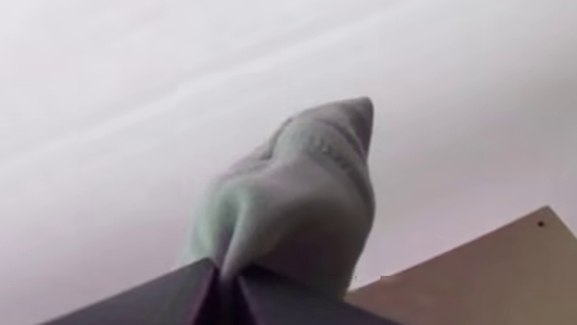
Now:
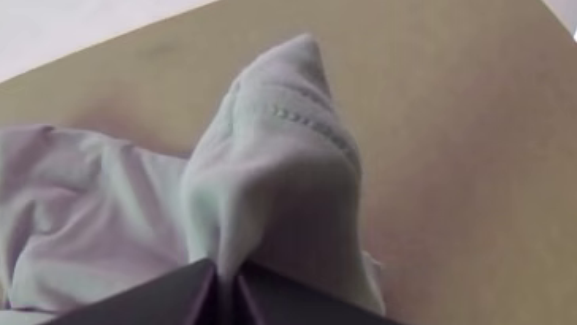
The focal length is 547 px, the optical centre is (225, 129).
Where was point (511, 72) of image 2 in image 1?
out of view
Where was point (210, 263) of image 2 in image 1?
on the gripper
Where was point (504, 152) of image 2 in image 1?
out of view
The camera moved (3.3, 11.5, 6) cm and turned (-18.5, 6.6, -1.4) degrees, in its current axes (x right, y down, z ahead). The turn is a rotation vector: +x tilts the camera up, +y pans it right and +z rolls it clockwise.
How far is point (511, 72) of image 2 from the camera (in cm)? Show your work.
In image 1: out of view, so can't triangulate
Depth by eye ≈ 35.1 cm
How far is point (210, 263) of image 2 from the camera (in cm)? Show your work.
In image 1: it moves with the camera, so can't triangulate
Depth by eye ≈ 10.1 cm
